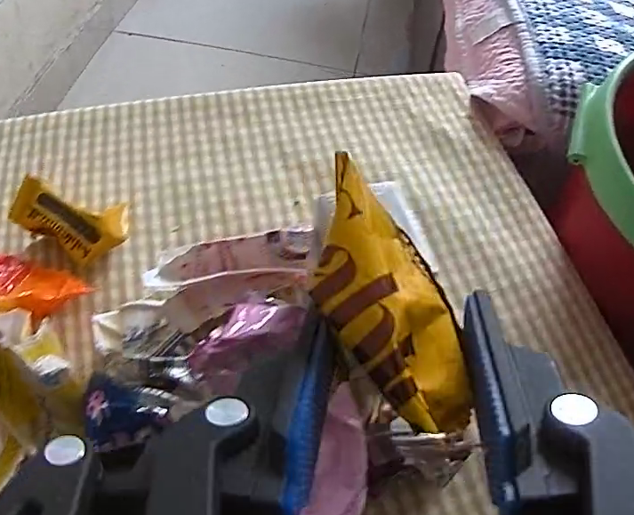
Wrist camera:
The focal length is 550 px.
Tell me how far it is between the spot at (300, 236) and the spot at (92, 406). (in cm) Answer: 14.9
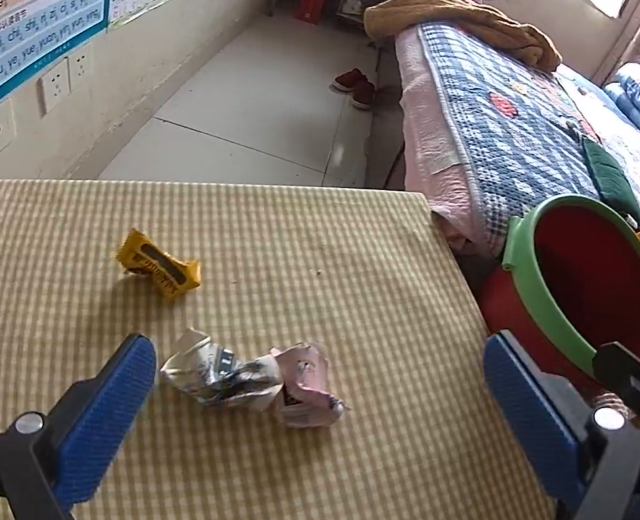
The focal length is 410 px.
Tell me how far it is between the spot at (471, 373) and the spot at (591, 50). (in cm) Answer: 298.7
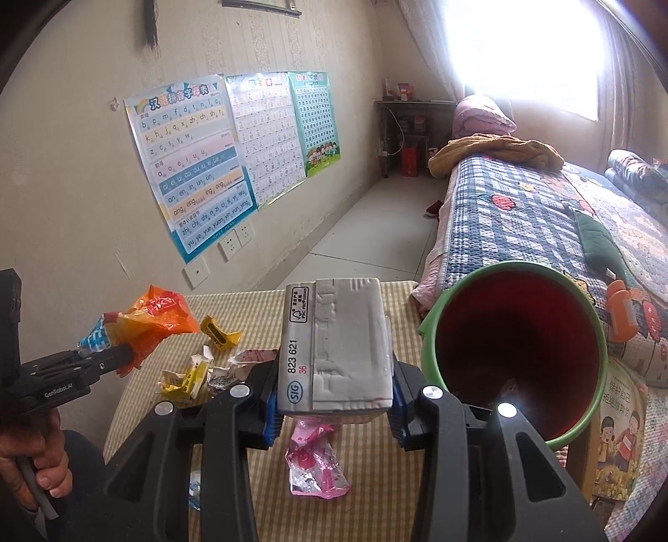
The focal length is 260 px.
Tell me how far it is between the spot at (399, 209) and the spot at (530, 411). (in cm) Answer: 155.4
